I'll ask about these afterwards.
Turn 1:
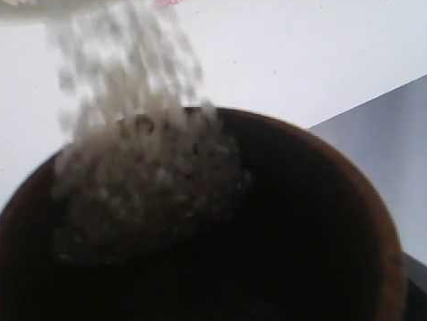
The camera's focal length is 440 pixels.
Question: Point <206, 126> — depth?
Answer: about 10.9 cm

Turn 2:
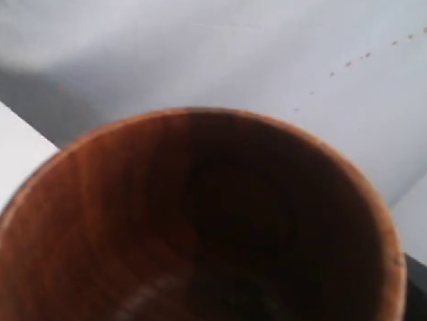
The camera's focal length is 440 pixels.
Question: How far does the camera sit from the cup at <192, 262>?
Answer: about 13.0 cm

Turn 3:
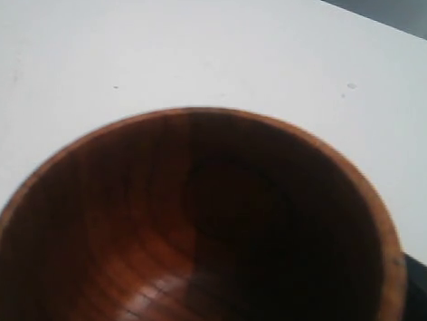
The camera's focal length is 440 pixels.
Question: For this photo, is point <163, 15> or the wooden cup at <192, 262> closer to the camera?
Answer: the wooden cup at <192, 262>

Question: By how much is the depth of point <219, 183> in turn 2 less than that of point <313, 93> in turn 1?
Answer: 30.3 cm

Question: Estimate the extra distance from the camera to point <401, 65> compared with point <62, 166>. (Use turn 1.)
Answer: about 33.8 cm

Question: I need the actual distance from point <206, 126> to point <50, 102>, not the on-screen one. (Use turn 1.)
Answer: about 20.0 cm

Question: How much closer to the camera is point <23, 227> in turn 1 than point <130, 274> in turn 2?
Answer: 2.9 cm

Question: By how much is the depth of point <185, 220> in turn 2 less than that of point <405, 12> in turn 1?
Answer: 22.0 cm

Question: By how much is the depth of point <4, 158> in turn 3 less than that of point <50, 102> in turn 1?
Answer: 6.7 cm

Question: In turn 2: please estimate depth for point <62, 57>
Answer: about 74.3 cm

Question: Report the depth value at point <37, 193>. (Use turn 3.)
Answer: about 9.6 cm

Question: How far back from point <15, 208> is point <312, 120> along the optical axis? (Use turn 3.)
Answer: about 15.2 cm

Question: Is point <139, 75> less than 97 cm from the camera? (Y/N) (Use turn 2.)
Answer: Y

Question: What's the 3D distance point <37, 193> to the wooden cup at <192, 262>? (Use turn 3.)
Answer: about 5.1 cm

